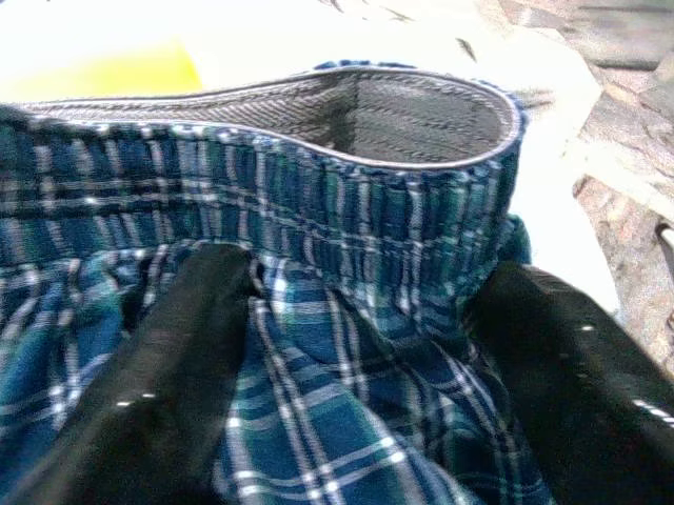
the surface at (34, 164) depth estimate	84 mm
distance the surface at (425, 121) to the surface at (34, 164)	94 mm
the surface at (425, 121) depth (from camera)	122 mm
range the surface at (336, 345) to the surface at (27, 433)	57 mm
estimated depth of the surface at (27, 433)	74 mm
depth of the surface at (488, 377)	87 mm
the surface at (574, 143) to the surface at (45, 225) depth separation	920 mm
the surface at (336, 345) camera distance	89 mm
